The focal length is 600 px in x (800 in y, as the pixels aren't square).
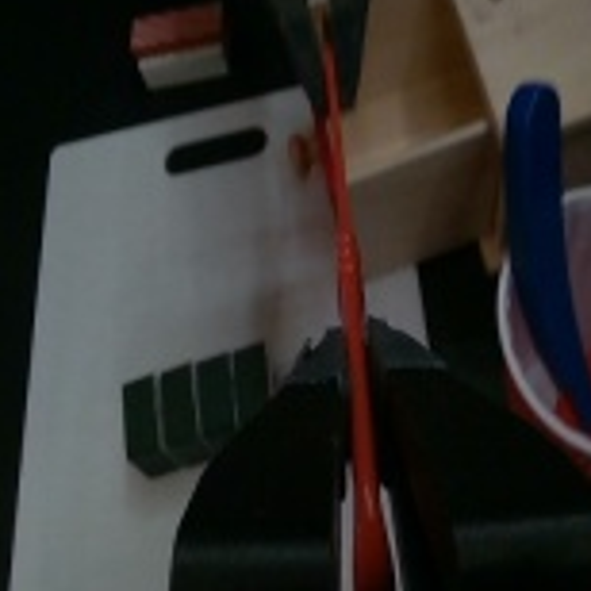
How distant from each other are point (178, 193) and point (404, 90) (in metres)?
0.152

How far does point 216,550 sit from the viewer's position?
73 mm

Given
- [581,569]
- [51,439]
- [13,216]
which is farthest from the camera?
[13,216]

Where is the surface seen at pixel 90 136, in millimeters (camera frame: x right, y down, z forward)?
(-140, -81, 416)

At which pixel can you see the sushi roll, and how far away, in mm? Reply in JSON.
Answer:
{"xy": [212, 401], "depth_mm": 310}

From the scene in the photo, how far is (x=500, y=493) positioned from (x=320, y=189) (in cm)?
30.0

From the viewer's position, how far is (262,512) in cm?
7.7

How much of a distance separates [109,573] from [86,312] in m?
0.118

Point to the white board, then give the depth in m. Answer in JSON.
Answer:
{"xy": [105, 566], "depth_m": 0.325}

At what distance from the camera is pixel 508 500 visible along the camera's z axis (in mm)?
74

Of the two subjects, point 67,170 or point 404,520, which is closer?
point 404,520

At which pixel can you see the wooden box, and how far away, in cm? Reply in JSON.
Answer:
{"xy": [566, 9], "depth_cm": 26.6}

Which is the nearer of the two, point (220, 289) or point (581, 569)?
point (581, 569)

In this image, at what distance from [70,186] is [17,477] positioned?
14.4 centimetres

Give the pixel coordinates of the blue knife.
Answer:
[531,182]

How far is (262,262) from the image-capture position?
0.360 m

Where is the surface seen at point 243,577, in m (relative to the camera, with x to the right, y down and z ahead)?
(-0.006, 0.025, 0.072)

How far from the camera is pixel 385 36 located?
34.4 cm

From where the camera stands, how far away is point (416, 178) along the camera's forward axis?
0.922 feet

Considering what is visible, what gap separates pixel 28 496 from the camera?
1.134 ft

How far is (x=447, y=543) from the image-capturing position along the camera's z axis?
0.252ft
